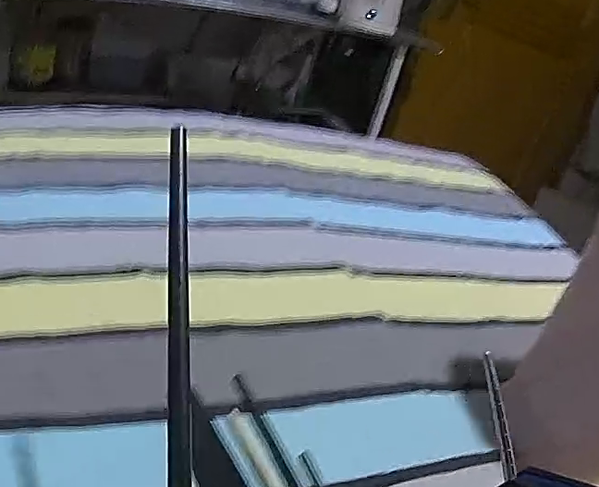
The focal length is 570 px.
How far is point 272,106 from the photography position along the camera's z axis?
5.343 feet

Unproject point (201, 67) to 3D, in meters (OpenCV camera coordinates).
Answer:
(-0.251, -0.495, 1.515)

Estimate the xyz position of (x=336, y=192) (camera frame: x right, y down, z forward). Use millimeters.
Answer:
(32, -44, 491)

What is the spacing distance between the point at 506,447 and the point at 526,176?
1936 mm

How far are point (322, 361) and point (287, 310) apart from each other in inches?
1.63

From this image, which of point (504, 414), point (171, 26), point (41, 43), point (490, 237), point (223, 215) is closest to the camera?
point (504, 414)

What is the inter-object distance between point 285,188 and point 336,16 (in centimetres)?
98.1

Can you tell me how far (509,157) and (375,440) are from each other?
186.3 cm

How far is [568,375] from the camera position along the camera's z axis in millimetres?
275

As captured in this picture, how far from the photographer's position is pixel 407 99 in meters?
1.58

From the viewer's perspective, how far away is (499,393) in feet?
1.08

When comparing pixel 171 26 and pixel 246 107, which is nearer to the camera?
pixel 171 26

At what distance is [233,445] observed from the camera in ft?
0.79

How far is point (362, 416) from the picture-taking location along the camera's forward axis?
28.0 cm

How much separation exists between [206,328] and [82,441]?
0.10 m

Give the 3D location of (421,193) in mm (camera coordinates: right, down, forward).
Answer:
(121, -52, 557)

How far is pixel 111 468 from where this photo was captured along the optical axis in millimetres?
211

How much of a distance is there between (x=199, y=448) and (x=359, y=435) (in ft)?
0.27

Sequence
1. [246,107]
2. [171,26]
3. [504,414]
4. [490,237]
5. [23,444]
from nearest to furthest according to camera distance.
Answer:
[23,444]
[504,414]
[490,237]
[171,26]
[246,107]

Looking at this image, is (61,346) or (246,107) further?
(246,107)

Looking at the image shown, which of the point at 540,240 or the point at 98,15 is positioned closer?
the point at 540,240

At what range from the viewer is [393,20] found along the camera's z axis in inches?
51.45

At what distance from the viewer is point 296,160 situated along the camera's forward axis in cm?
52.9
